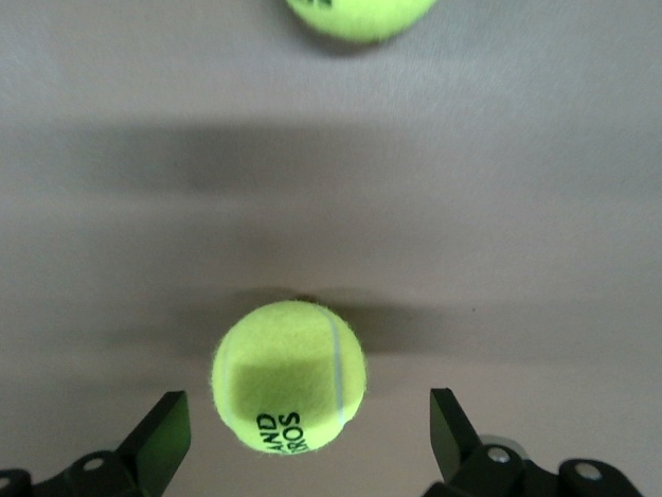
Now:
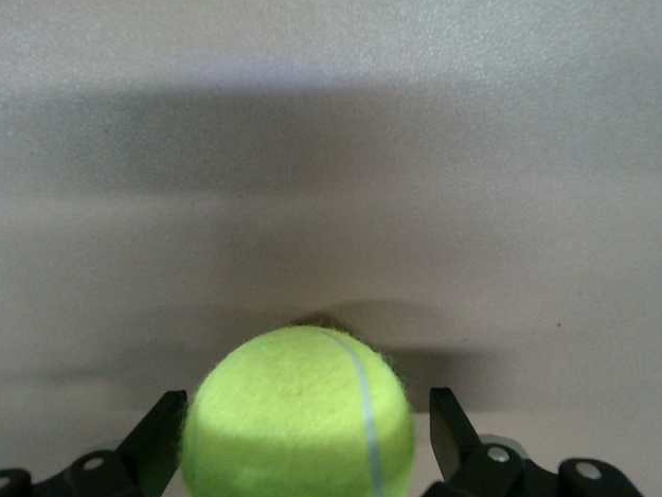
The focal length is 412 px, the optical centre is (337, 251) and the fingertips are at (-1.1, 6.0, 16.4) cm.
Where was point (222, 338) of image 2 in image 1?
[234, 310]
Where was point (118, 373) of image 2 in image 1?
[158, 339]
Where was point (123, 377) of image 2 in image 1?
[161, 342]
